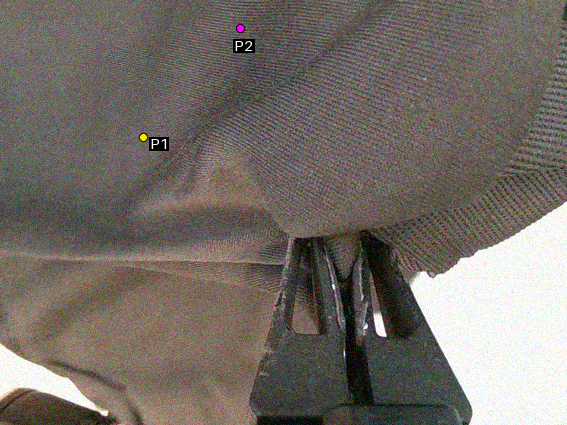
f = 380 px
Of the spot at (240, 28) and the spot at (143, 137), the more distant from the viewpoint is the spot at (143, 137).
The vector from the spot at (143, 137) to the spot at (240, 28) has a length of 6.4 centimetres.
